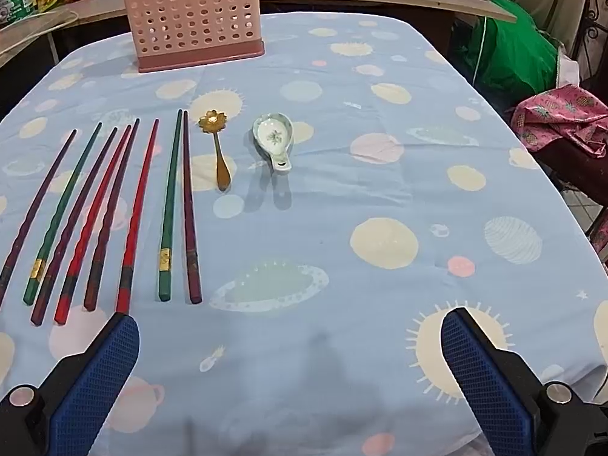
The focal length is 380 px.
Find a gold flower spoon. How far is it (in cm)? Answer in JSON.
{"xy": [219, 150], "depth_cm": 34.0}
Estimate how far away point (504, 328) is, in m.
0.203
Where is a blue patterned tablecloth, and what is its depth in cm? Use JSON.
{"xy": [380, 181], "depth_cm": 30.2}
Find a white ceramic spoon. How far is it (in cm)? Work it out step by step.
Position in the image: (274, 138)
Edge pixels: (254, 144), (291, 144)
Size in the image = 291 - 254 = 37 px
Physical size ~ 3.4 cm
Distance = focal length * physical size / size in the image = 380 * 3.4 / 37 = 34.9 cm
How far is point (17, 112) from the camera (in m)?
0.446
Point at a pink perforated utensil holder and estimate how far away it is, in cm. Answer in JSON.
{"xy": [195, 14], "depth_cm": 44.0}
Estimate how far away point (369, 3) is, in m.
0.723
